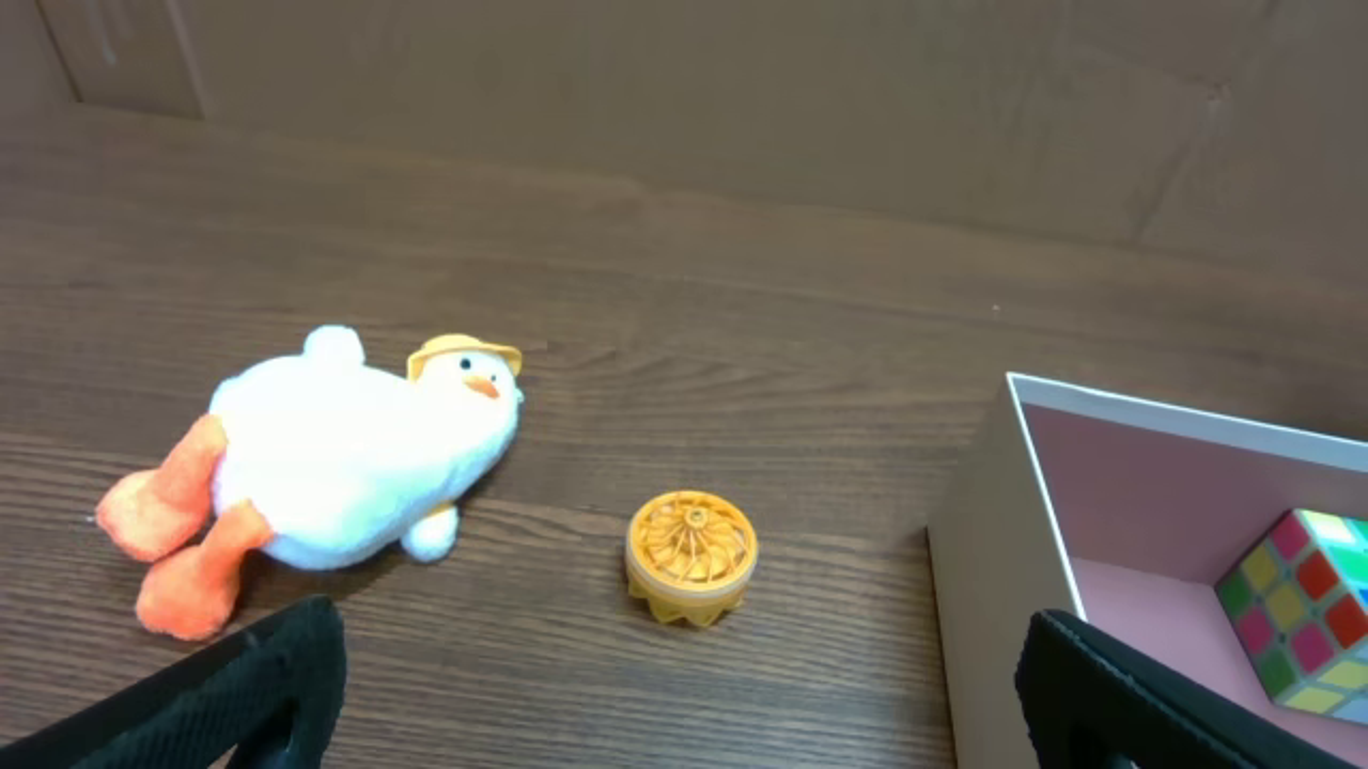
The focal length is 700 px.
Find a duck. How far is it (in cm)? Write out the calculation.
Position in the image: (334, 451)
Opposite edges: (282, 358), (352, 564)
Apparent size = √((352 - 282)² + (564 - 358)²) = 218 px
True size ≈ 7.9 cm
Depth = focal length × true size / apparent size = 700 × 7.9 / 218 = 25.4 cm
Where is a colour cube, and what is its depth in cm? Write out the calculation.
Position in the image: (1294, 590)
Opposite edges: (1292, 511), (1292, 708)
Apparent size = 708 - 511 = 197 px
True size ≈ 7.5 cm
Depth = focal length × true size / apparent size = 700 × 7.5 / 197 = 26.6 cm
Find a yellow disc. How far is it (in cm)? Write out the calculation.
Position in the image: (691, 535)
Opposite edges: (692, 492), (692, 622)
Apparent size = 622 - 492 = 130 px
True size ≈ 5.4 cm
Depth = focal length × true size / apparent size = 700 × 5.4 / 130 = 29.1 cm
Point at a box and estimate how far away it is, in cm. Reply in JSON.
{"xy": [1118, 492], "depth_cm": 29.1}
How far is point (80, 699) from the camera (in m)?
0.222
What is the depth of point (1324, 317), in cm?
55.2
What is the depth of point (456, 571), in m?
0.276
